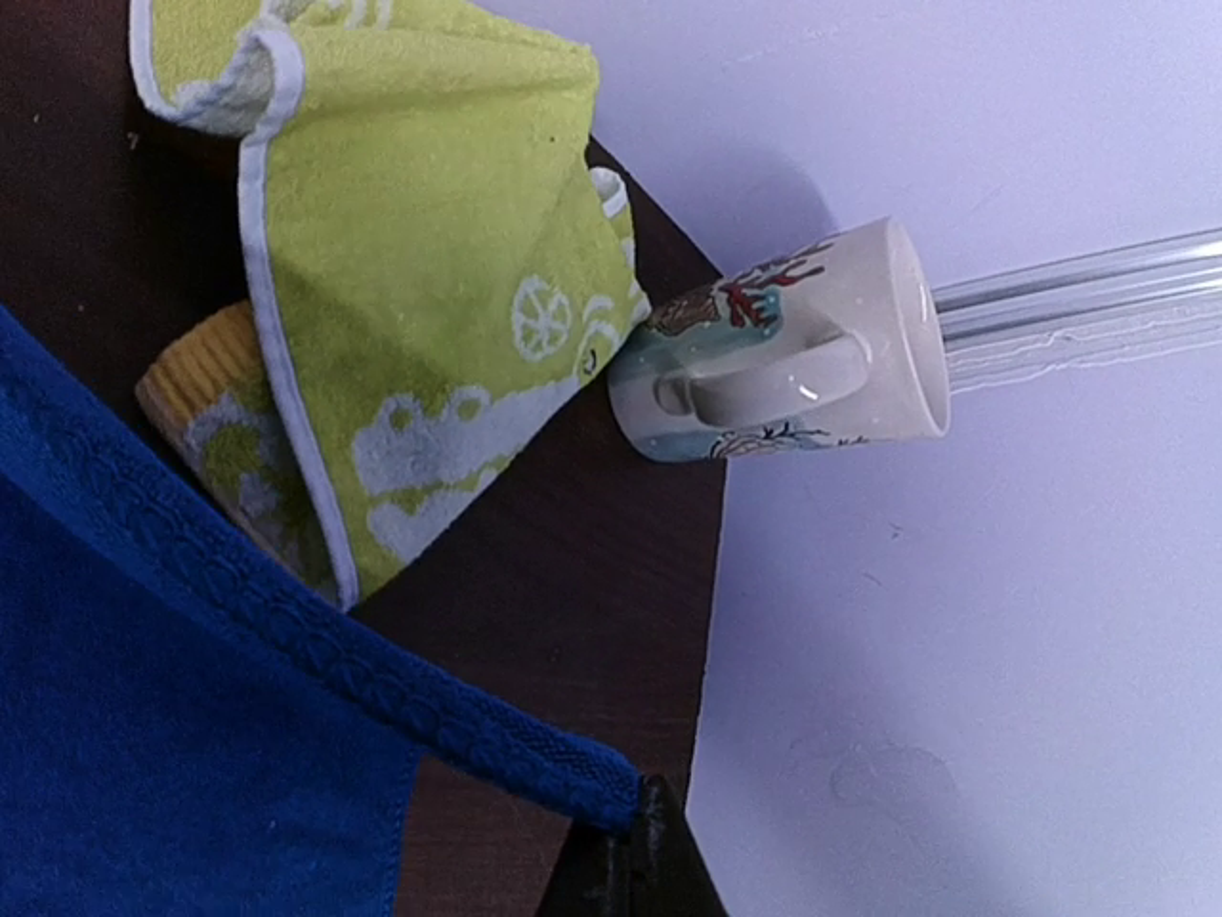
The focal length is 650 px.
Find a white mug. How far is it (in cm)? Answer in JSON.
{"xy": [787, 390], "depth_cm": 19.3}
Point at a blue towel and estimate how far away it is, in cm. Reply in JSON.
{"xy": [205, 763], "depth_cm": 11.4}
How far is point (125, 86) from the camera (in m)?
0.133
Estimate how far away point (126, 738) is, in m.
0.102
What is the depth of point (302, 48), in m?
0.110
